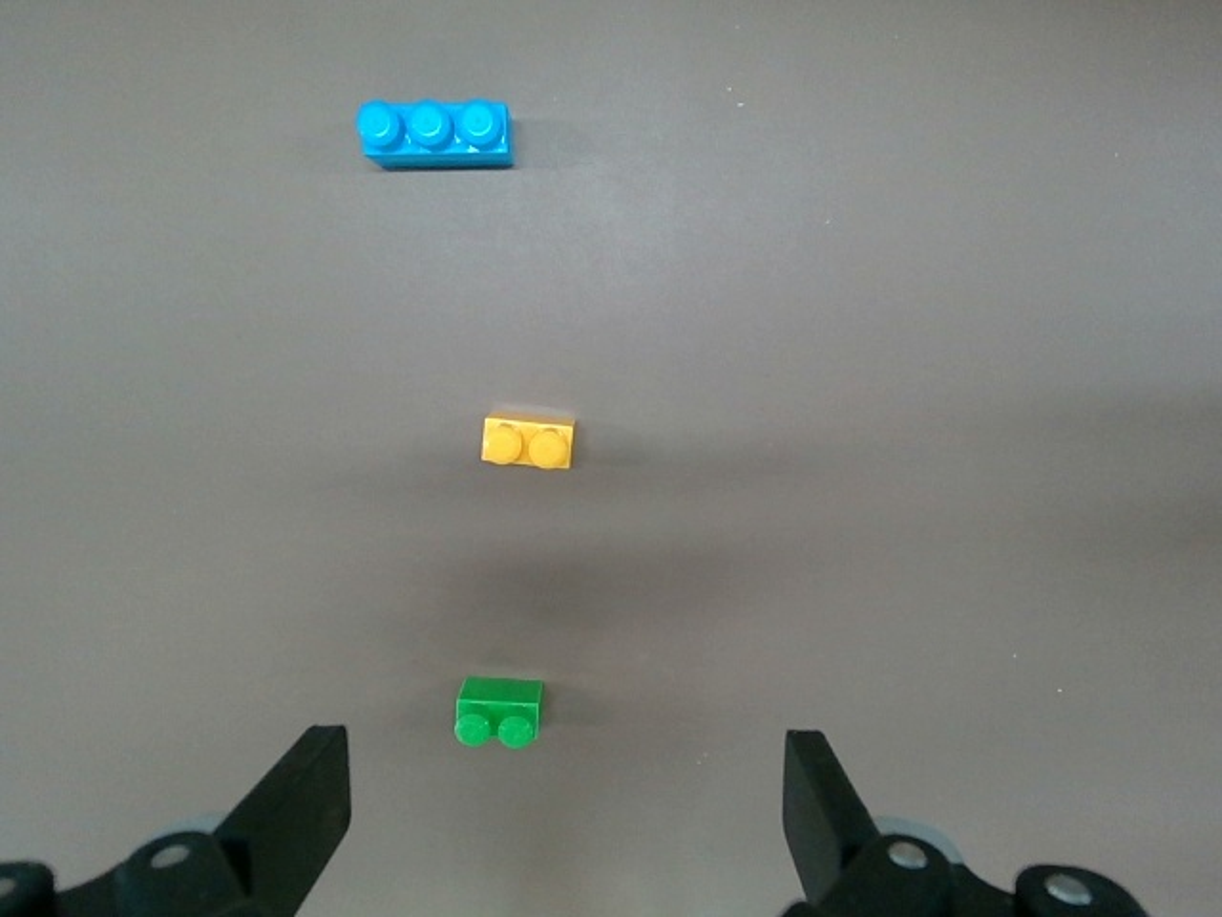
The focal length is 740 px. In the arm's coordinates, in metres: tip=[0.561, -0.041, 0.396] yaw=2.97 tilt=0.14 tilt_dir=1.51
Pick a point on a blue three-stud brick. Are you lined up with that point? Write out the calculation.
Blue three-stud brick: pixel (434, 132)
Going straight down, the gripper lands at: (593, 428)
Gap right in the image ≈ -0.095 m
Gap up in the image ≈ 0.201 m
Image right, in the arm's axes = (cos(yaw), sin(yaw)) = (cos(2.97), sin(2.97)) = (-0.985, 0.171)
Image up, in the arm's axes = (-sin(yaw), cos(yaw)) = (-0.171, -0.985)
Move = gap right × image right + gap up × image up = -0.095 × (-0.985, 0.171) + 0.201 × (-0.171, -0.985) = (0.059, -0.214) m
Goal = tip + move = (0.561, -0.041) + (0.059, -0.214) = (0.620, -0.255) m
Distance to move = √(0.059² + (-0.214)²) = 0.222 m
Lined up (within 0.02 m)? 0.222 ≥ 0.02, so no
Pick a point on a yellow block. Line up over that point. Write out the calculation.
Yellow block: pixel (531, 442)
Going straight down, the gripper lands at: (593, 428)
Gap right in the image ≈ -0.042 m
Gap up in the image ≈ -0.002 m
Image right, in the arm's axes = (cos(yaw), sin(yaw)) = (cos(2.97), sin(2.97)) = (-0.985, 0.171)
Image up, in the arm's axes = (-sin(yaw), cos(yaw)) = (-0.171, -0.985)
Move = gap right × image right + gap up × image up = -0.042 × (-0.985, 0.171) + (-0.002) × (-0.171, -0.985) = (0.042, -0.005) m
Goal = tip + move = (0.561, -0.041) + (0.042, -0.005) = (0.603, -0.046) m
Distance to move = √(0.042² + (-0.005)²) = 0.042 m
Lined up before the move (within 0.02 m)? 0.042 ≥ 0.02, so no
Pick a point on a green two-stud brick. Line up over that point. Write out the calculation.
Green two-stud brick: pixel (501, 709)
Going straight down, the gripper lands at: (593, 428)
Gap right in the image ≈ -0.076 m
Gap up in the image ≈ -0.208 m
Image right, in the arm's axes = (cos(yaw), sin(yaw)) = (cos(2.97), sin(2.97)) = (-0.985, 0.171)
Image up, in the arm's axes = (-sin(yaw), cos(yaw)) = (-0.171, -0.985)
Move = gap right × image right + gap up × image up = -0.076 × (-0.985, 0.171) + (-0.208) × (-0.171, -0.985) = (0.110, 0.192) m
Goal = tip + move = (0.561, -0.041) + (0.110, 0.192) = (0.671, 0.151) m
Distance to move = √(0.110² + 0.192²) = 0.221 m
Lined up before the move (within 0.02 m)? 0.221 ≥ 0.02, so no
